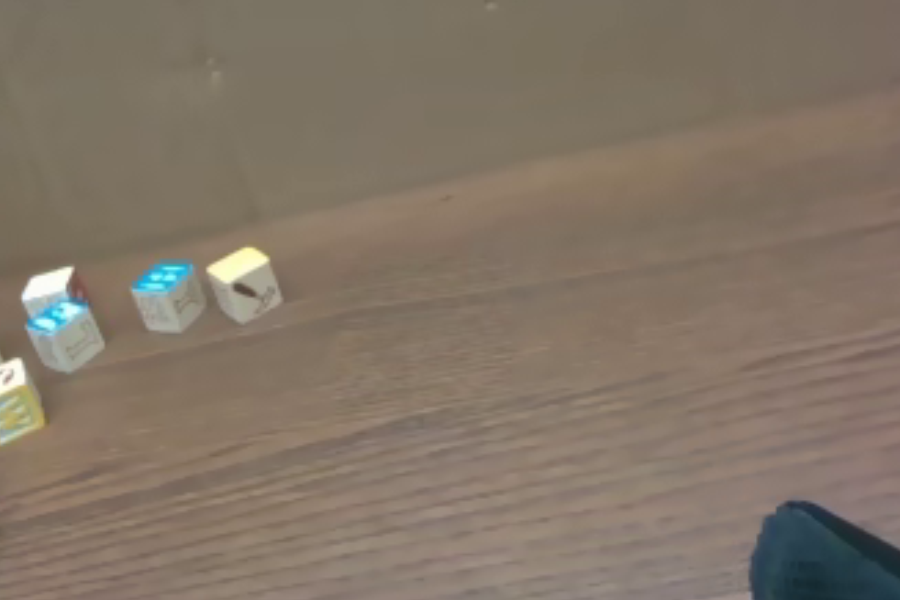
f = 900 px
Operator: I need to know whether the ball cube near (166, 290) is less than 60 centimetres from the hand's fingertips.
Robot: Yes
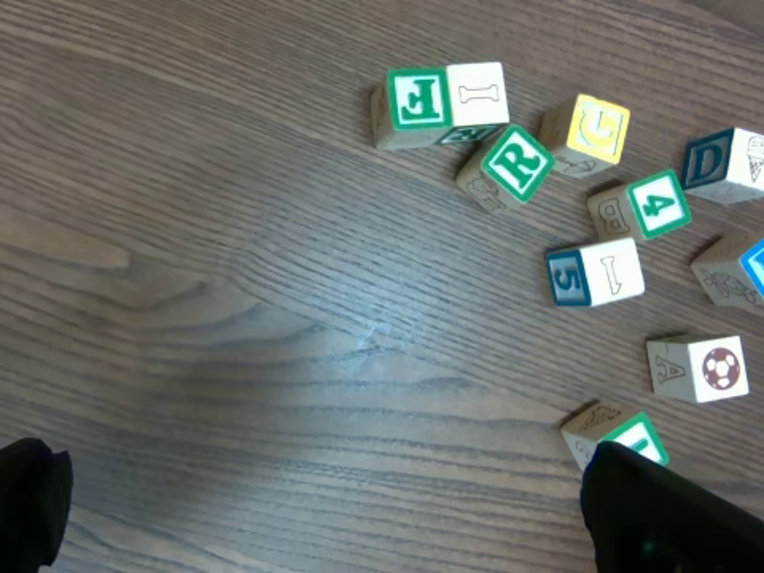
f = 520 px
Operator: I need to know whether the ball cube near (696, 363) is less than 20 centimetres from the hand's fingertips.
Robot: No
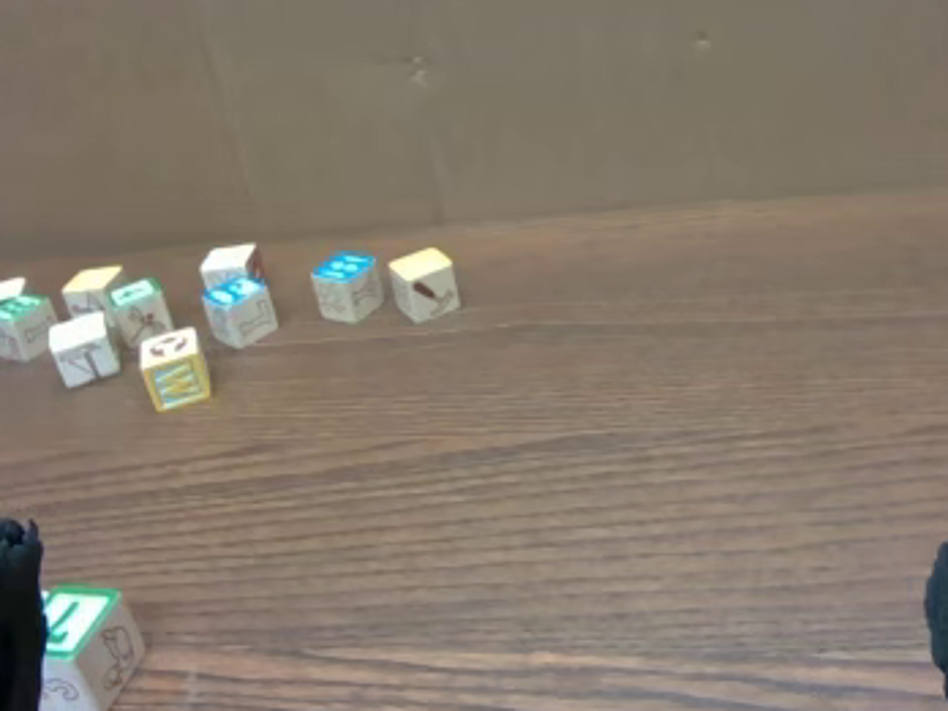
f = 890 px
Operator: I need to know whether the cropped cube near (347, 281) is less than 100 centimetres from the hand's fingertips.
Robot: Yes
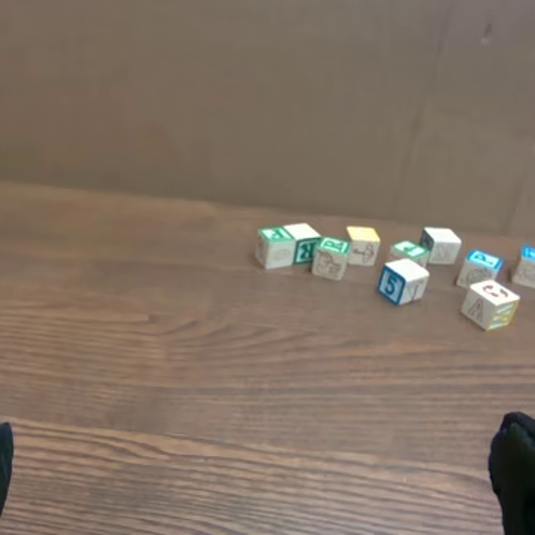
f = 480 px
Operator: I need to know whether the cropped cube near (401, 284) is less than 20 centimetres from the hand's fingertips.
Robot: No
